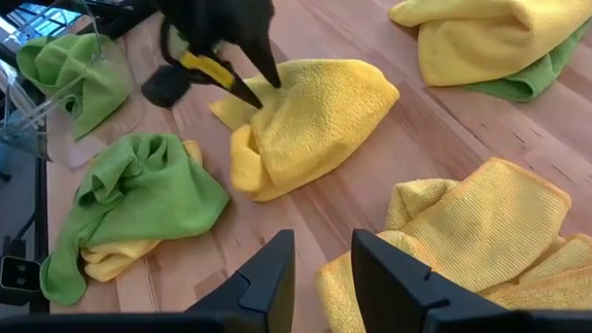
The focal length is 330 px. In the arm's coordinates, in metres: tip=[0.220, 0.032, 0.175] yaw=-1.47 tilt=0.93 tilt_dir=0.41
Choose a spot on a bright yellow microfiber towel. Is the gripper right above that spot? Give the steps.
Bright yellow microfiber towel: at (297, 137)
Going straight down, the gripper lands at: (398, 319)
Gap right in the image ~ -0.065 m
Gap up in the image ~ 0.158 m
Image right, in the arm's axes = (cos(yaw), sin(yaw)) = (cos(-1.47), sin(-1.47)) = (0.101, -0.995)
Image up, in the arm's axes = (-sin(yaw), cos(yaw)) = (0.995, 0.101)
Move = gap right * image right + gap up * image up = -0.065 * (0.101, -0.995) + 0.158 * (0.995, 0.101) = (0.151, 0.081) m
New position = tip + move = (0.220, 0.032) + (0.151, 0.081) = (0.371, 0.113) m
Length of the move = sqrt(0.151**2 + 0.081**2) = 0.171 m
Lined up (within 0.02 m)? 0.171 >= 0.02, so no
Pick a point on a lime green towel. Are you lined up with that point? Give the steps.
Lime green towel: at (519, 88)
Going straight down, the gripper lands at: (398, 319)
Gap right in the image ~ 0.137 m
Gap up in the image ~ 0.194 m
Image right, in the arm's axes = (cos(yaw), sin(yaw)) = (cos(-1.47), sin(-1.47)) = (0.101, -0.995)
Image up, in the arm's axes = (-sin(yaw), cos(yaw)) = (0.995, 0.101)
Move = gap right * image right + gap up * image up = 0.137 * (0.101, -0.995) + 0.194 * (0.995, 0.101) = (0.207, -0.117) m
New position = tip + move = (0.220, 0.032) + (0.207, -0.117) = (0.427, -0.085) m
Length of the move = sqrt(0.207**2 + (-0.117)**2) = 0.238 m
Lined up (within 0.02 m)? 0.238 >= 0.02, so no
